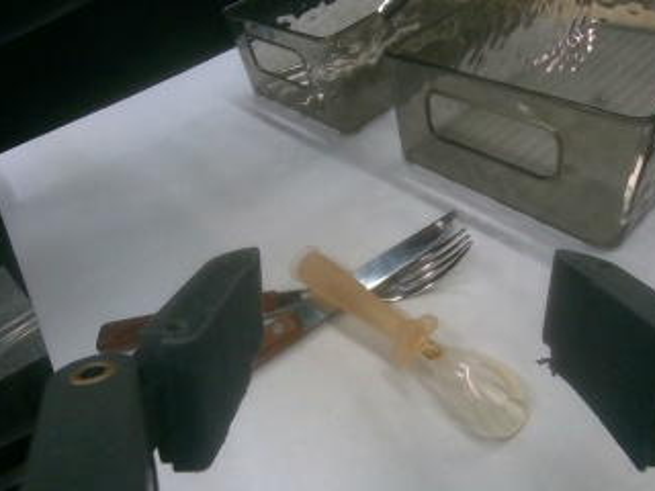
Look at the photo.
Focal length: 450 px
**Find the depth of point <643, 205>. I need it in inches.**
8.2 inches

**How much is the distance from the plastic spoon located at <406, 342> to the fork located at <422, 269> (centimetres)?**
5.5 centimetres

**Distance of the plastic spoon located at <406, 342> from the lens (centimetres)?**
18.8 centimetres

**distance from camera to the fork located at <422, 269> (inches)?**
9.1 inches

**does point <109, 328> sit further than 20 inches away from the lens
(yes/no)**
no

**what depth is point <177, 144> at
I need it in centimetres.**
40.0 centimetres

